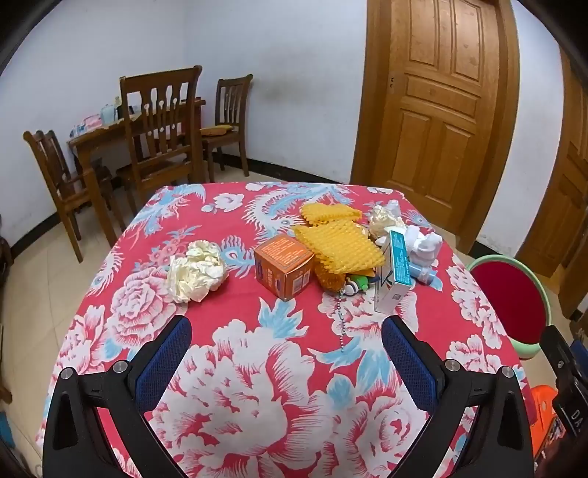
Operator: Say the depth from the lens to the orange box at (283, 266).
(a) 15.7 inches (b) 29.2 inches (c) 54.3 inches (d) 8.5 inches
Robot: (d)
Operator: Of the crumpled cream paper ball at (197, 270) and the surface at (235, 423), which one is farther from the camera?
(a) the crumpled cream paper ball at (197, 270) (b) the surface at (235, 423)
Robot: (a)
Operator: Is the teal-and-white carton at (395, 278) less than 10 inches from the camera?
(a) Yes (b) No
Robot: (a)
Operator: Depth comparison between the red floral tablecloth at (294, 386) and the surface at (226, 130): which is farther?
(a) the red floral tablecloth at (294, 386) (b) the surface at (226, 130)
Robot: (b)
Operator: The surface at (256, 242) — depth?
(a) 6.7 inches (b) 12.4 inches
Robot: (b)
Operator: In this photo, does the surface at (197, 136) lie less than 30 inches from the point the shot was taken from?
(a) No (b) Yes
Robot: (a)
